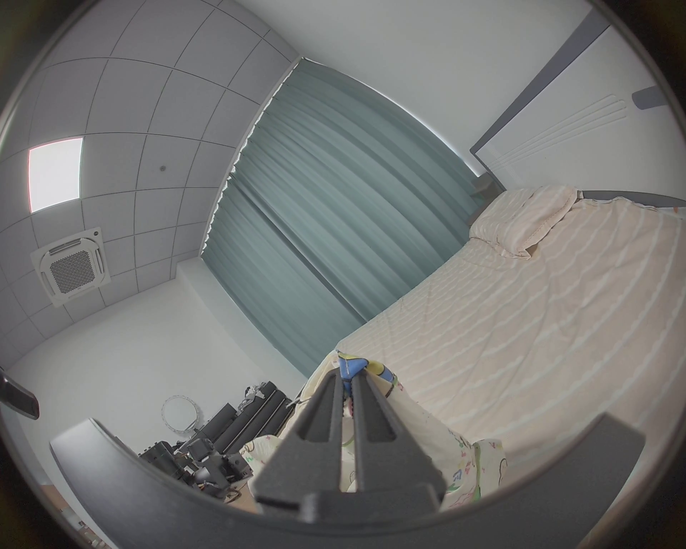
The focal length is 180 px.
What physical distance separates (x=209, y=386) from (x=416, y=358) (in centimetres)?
283.2

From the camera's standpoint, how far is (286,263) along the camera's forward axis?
214.8 centimetres

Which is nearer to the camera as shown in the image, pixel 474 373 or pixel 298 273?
pixel 474 373

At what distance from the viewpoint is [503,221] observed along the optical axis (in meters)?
0.69

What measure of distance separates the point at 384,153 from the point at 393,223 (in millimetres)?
629

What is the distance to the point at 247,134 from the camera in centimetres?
175.4

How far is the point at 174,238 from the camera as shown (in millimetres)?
2036

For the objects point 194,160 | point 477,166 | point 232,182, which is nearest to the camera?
point 477,166

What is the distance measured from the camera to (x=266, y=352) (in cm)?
258.1

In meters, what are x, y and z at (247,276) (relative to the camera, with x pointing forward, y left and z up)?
(2.471, 1.369, -0.031)

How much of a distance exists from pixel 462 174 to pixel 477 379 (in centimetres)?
157.3

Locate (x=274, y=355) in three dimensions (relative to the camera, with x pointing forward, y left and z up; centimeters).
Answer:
(264.4, 105.3, -124.7)

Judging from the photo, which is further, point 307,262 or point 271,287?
point 271,287

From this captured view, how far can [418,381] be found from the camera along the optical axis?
55.9 cm

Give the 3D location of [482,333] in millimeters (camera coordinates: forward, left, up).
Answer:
(485, -442, -186)

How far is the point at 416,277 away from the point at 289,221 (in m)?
1.44

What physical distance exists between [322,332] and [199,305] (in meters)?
2.03

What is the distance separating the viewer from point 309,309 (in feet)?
7.35

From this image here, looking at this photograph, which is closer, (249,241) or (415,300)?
(415,300)

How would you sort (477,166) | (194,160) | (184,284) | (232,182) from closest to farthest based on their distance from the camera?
(477,166) → (194,160) → (232,182) → (184,284)

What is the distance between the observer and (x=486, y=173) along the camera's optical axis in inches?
40.28

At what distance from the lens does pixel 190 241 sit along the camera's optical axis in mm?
2366

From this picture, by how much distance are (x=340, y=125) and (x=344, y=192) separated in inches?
25.96
